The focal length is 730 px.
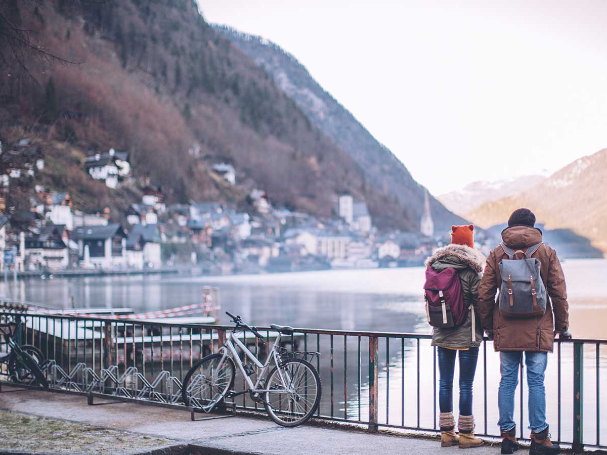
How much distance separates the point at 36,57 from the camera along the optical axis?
9629mm

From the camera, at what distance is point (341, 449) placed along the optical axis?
22.1ft

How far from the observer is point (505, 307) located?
19.8 ft

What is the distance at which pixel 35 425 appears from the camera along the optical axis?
8.03m

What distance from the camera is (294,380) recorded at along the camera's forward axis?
26.5 feet

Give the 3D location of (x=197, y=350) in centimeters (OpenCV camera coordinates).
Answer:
(-356, 413, 2466)

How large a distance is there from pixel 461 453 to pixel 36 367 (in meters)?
6.71

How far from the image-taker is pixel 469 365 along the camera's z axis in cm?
659

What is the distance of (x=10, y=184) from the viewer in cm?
3081

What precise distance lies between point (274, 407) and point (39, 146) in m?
25.6

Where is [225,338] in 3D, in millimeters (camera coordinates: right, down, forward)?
(-934, 1335, 8799)

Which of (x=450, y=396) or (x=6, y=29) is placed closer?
(x=450, y=396)

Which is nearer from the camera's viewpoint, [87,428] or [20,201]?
[87,428]

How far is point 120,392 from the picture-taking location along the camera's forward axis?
1040 cm

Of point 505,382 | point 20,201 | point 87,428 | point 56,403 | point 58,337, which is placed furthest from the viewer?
point 20,201

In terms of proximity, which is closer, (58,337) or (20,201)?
(58,337)

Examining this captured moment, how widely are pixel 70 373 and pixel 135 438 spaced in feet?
14.4

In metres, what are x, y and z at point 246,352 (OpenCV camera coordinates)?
(-0.65, 1.44, 8.43)

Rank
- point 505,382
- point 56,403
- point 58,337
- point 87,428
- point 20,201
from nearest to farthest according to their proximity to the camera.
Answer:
point 505,382 → point 87,428 → point 56,403 → point 58,337 → point 20,201

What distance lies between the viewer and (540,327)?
603 centimetres

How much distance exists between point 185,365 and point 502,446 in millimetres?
19392

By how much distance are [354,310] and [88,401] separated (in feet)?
192

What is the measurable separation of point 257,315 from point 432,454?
52226 millimetres
